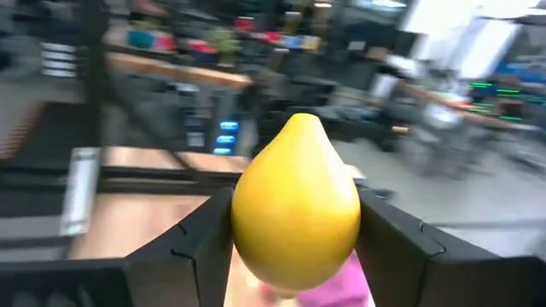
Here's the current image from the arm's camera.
In the real world, how wide is the fruit at (296, 205)? Somewhere near 4.3 centimetres.
distance from camera to the fruit at (296, 205)? Roughly 8.1 centimetres from the viewpoint.
